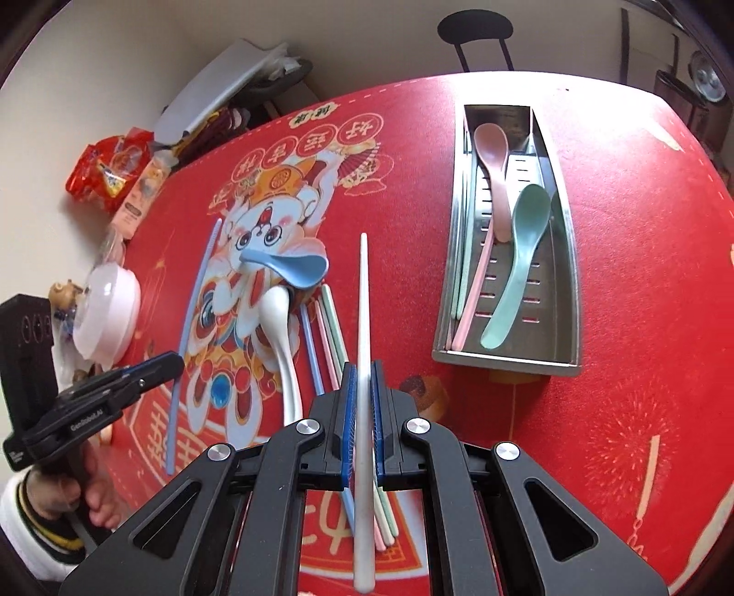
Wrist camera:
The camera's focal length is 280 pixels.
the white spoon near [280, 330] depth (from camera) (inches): 10.1
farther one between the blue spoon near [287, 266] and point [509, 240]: blue spoon near [287, 266]
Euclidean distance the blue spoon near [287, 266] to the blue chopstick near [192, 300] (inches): 7.1
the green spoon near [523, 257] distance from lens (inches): 7.5
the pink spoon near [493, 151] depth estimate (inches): 9.4
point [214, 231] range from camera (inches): 15.6
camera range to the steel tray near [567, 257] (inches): 6.5
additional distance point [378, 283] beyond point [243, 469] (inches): 7.3
